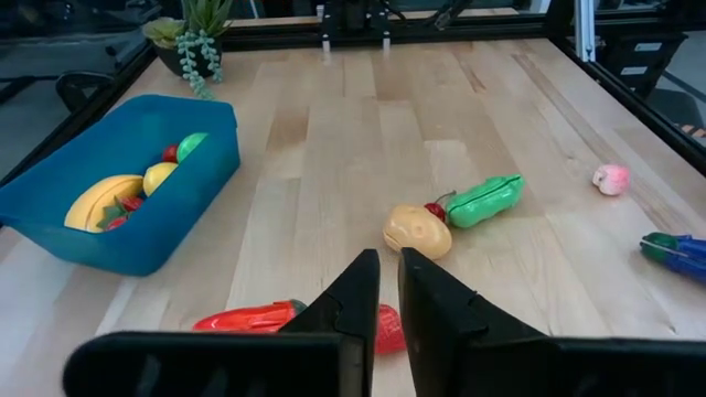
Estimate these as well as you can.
Find the displacement vector from the gripper fingertips to the pea pod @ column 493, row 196, in cm, with components along the camera axes, x right, y down, z forward. -> (11.1, -2.4, 20.6)
Give the banana's location relative to the fingertip point as (x, y, z) in cm; axes follow the camera with x right, y down, z forward. -> (-23.5, -3.4, 23.0)
